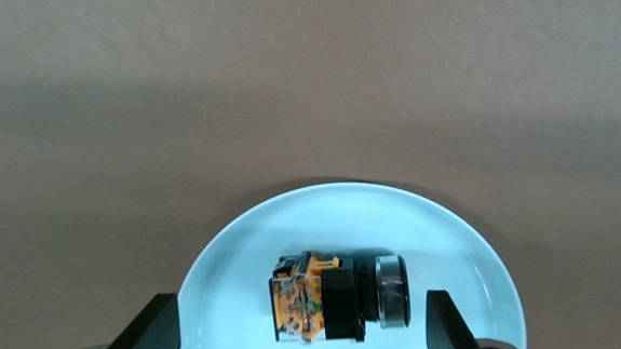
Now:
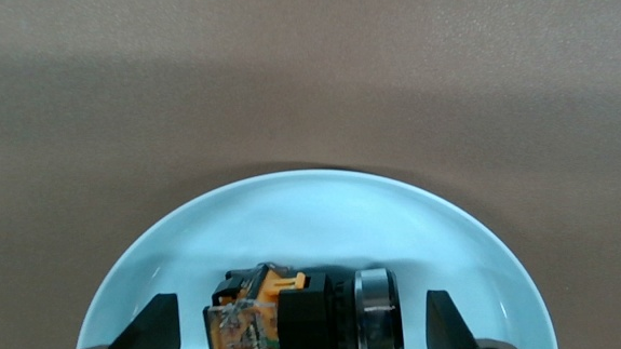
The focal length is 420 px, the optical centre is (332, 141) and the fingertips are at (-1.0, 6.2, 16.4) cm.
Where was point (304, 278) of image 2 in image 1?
[338, 260]
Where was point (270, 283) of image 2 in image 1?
[313, 264]
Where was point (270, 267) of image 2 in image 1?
[312, 254]
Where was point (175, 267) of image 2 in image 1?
[242, 254]
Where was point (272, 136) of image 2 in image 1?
[315, 157]
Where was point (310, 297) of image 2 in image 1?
[343, 273]
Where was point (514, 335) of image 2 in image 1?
[493, 312]
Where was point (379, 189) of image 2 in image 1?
[393, 197]
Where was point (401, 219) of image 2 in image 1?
[408, 219]
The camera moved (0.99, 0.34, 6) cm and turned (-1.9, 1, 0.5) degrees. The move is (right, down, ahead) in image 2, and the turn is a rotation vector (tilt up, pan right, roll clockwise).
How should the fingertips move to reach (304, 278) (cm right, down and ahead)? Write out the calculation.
Same point in image 1: (338, 260)
Lens distortion: small
With the camera's turn undone = (338, 260) rotated by (1.9, -1, -0.5) degrees = (332, 245)
Disparity in y = 245 − 278 = -33 px
Pixels from centre = 245 − 141 = 104 px
Depth = (focal length × move down − pixels from centre × move ahead) ÷ disparity = (420 × 0.34 − 104 × 6) ÷ (-33) = (142.8 − 624) ÷ (-33) = -481.2 ÷ (-33) = 14.6 cm
Right of the camera = (x − centre x) × depth ÷ focal length = (304 − 332) × 14.6 ÷ 420 = -1.0 cm
Down from the camera = (y − centre y) × depth ÷ focal length = (278 − 141) × 14.6 ÷ 420 = 4.8 cm
Offset = (right, down, depth) − fingertips = (-1.0, 4.8, 14.6) − (-1.0, 6.2, 16.4) = (0.0, -1.4, -1.8) cm
Would the fingertips close on that exact spot? maybe
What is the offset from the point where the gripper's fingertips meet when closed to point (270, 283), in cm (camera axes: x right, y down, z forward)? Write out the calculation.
Same point in image 1: (313, 264)
Lens distortion: small
With the camera's turn undone = (313, 264) rotated by (1.9, -1, -0.5) degrees = (307, 249)
Disparity in x = 307 − 270 = 37 px
Pixels from centre = 307 − 332 = -25 px
Depth = (focal length × move right − pixels from centre × move ahead) ÷ disparity = (420 × 0.99 − (-25) × 6) ÷ 37 = (415.8 − (-150)) ÷ 37 = 565.8 ÷ 37 = 15.3 cm
Right of the camera = (x − centre x) × depth ÷ focal length = (270 − 332) × 15.3 ÷ 420 = -2.3 cm
Down from the camera = (y − centre y) × depth ÷ focal length = (283 − 141) × 15.3 ÷ 420 = 5.2 cm
Offset = (right, down, depth) − fingertips = (-2.3, 5.2, 15.3) − (-1.0, 6.2, 16.4) = (-1.3, -1.0, -1.1) cm
Would the fingertips close on that exact spot? maybe
